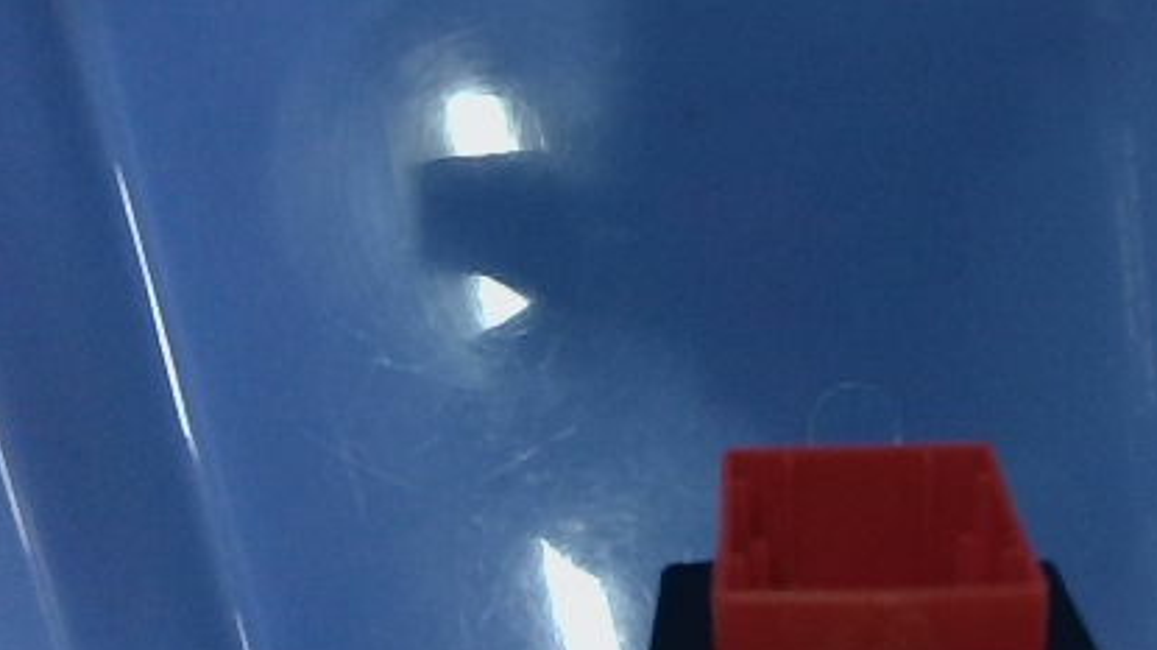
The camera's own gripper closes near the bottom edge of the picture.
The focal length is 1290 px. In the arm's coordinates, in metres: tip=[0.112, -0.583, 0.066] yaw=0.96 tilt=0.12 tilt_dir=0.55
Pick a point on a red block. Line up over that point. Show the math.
Red block: at (882, 634)
Spot straight below the gripper: (786, 441)
Gap right in the image ≈ -0.004 m
Gap up in the image ≈ 0.019 m (as if seen from straight overhead; perspective puts the point's pixel below the landing spot)
Image right, in the arm's axes = (cos(yaw), sin(yaw)) = (cos(0.96), sin(0.96)) = (0.574, 0.819)
Image up, in the arm's axes = (-sin(yaw), cos(yaw)) = (-0.819, 0.574)
Move = gap right × image right + gap up × image up = -0.004 × (0.574, 0.819) + 0.019 × (-0.819, 0.574) = (-0.018, 0.008) m
Goal = tip + move = (0.112, -0.583) + (-0.018, 0.008) = (0.094, -0.575) m
Length of the move = √((-0.018)² + 0.008²) = 0.01970 m
Lined up already (within 0.02 m)? 0.01970 < 0.02, so yes
